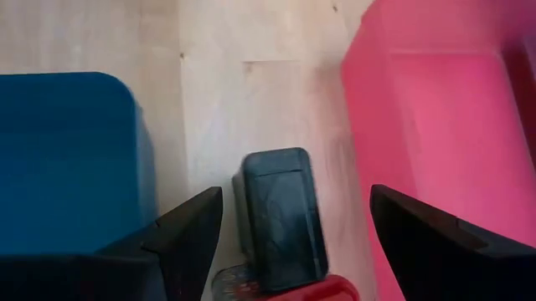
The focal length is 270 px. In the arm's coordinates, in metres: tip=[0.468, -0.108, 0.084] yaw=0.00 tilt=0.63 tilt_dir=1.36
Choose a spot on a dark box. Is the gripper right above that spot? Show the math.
Dark box: pixel (280, 212)
Where the gripper would land: (291, 199)
Error right in the image: about -0.005 m
Error up in the image: about -0.005 m
Image right, in the arm's axes = (cos(yaw), sin(yaw)) = (cos(0.00), sin(0.00)) = (1.000, 0.000)
Image up, in the arm's axes = (-sin(yaw), cos(yaw)) = (0.000, 1.000)
Move = error right * image right + error up * image up = -0.005 * (1.000, 0.000) + (-0.005) * (0.000, 1.000) = (-0.005, -0.005) m
Goal = tip + move = (0.468, -0.108) + (-0.005, -0.005) = (0.463, -0.113) m
Distance to move = sqrt((-0.005)^2 + (-0.005)^2) = 0.007 m
Lined up (within 0.02 m)? 0.007 < 0.02, so yes
